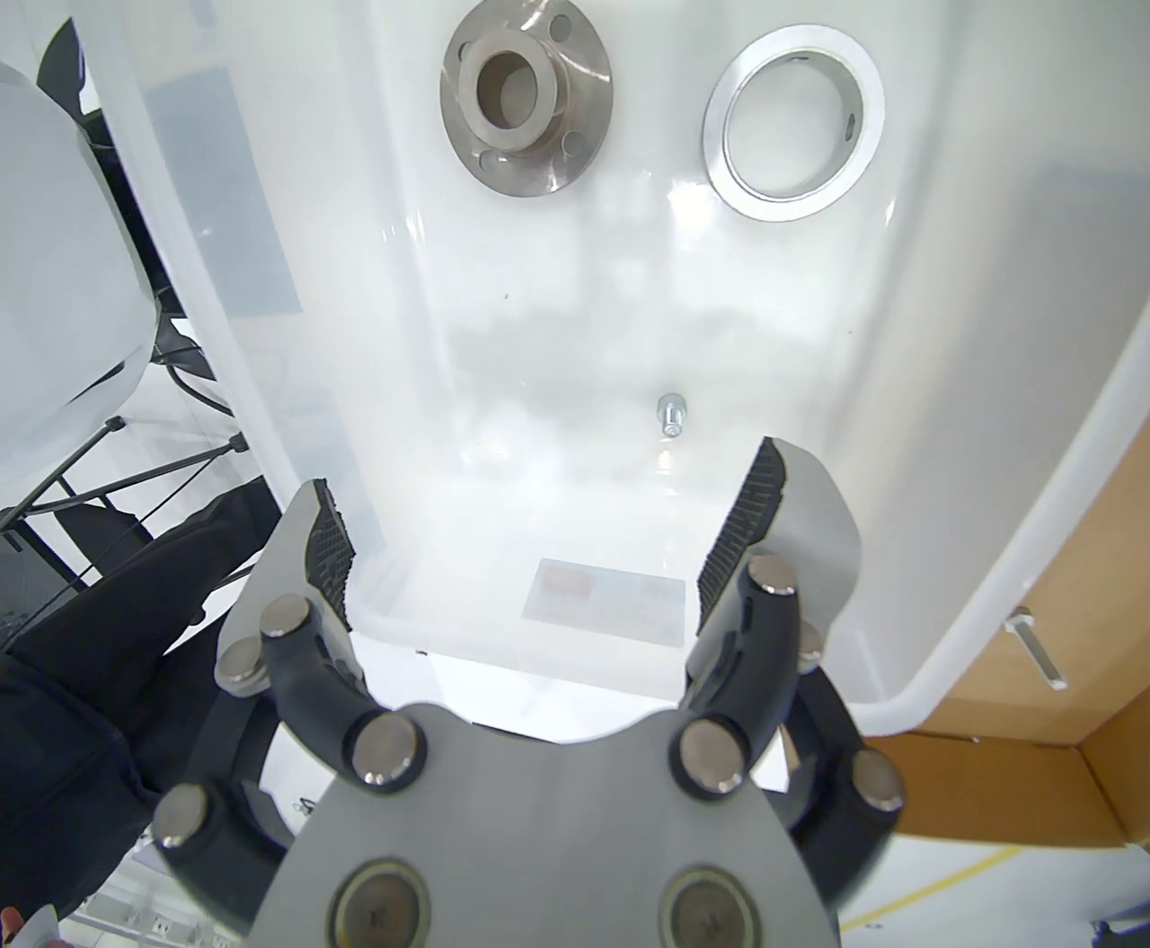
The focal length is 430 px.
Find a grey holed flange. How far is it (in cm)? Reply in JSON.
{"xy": [526, 100], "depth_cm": 12.6}
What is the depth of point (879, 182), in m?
0.126
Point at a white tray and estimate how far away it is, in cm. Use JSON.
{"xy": [979, 286], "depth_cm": 13.4}
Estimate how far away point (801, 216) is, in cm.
13.3
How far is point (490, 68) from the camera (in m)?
0.119
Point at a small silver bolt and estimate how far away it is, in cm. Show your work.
Pixel: (669, 416)
Endpoints: (671, 393), (671, 439)
Size in the image = 439 - 393 = 46 px
Real size ≈ 2.0 cm
Distance from the camera = focal length · real size / size in the image = 430 · 2.0 / 46 = 18.7 cm
